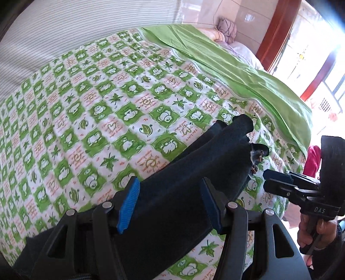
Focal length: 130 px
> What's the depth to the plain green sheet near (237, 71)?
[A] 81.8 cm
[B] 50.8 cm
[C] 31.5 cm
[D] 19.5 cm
[C]
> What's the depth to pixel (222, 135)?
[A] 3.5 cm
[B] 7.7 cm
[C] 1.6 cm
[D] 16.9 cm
[D]
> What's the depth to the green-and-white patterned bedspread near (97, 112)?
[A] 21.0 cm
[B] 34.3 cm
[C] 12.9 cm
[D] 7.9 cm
[A]
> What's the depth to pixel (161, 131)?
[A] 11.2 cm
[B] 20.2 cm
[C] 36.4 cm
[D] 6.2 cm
[B]
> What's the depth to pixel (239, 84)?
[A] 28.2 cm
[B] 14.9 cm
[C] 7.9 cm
[A]
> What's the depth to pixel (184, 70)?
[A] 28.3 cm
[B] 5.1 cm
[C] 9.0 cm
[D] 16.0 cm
[A]
